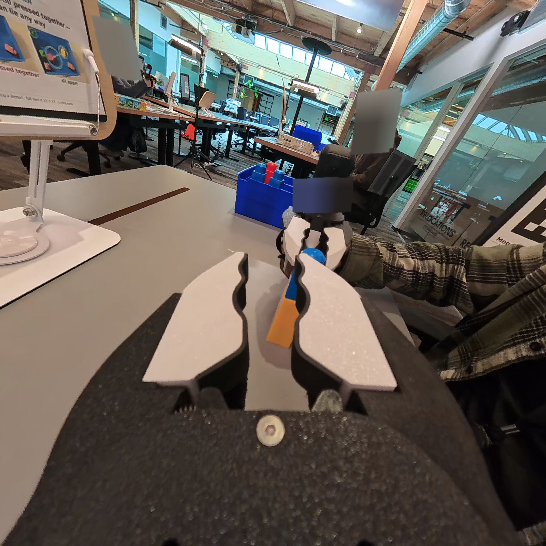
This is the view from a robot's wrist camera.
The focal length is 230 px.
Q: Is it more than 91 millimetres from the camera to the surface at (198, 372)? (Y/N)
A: N
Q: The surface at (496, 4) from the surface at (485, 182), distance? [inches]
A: around 97 inches
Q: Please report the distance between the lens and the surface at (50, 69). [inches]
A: around 10 inches
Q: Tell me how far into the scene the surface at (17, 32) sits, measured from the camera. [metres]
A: around 0.22 metres
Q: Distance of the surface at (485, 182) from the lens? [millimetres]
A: around 3065 millimetres
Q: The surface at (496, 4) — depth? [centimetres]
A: around 312 centimetres
